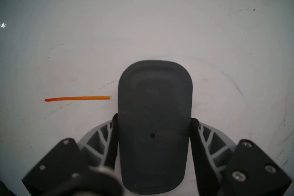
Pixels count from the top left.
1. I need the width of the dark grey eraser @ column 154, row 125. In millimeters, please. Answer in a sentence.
The dark grey eraser @ column 154, row 125 has a width of 57 millimeters.
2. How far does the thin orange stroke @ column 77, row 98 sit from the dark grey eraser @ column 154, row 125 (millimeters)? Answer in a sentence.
The thin orange stroke @ column 77, row 98 lies at a distance from the dark grey eraser @ column 154, row 125 of about 72 millimeters.
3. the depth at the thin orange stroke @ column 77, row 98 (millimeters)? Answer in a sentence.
The range from the camera to the thin orange stroke @ column 77, row 98 is 107 millimeters.
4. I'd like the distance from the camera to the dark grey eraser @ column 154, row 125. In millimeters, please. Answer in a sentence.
As far as I can tell, the dark grey eraser @ column 154, row 125 is 98 millimeters from the camera.
